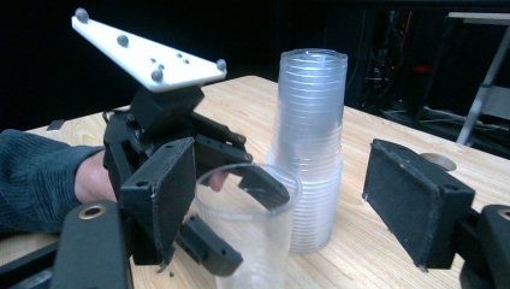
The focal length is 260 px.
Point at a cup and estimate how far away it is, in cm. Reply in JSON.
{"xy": [247, 201], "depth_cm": 20.2}
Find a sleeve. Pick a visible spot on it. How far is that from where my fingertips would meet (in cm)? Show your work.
Where the fingertips would meet: at (275, 159), depth ≈ 11.2 cm
Sleeve: at (40, 160), depth ≈ 24.4 cm
Ahead = object depth - fingertip depth = 24.4 - 11.2 = 13.2 cm
Right of the fingertips ≈ -21.0 cm
Down from the fingertips ≈ 0.9 cm
Total distance = √(ahead² + right² + down²) = √(13.2² + (-21.0)² + 0.9²) = 24.8 cm
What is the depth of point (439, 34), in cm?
172.1
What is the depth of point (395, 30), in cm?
184.8
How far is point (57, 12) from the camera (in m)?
0.738
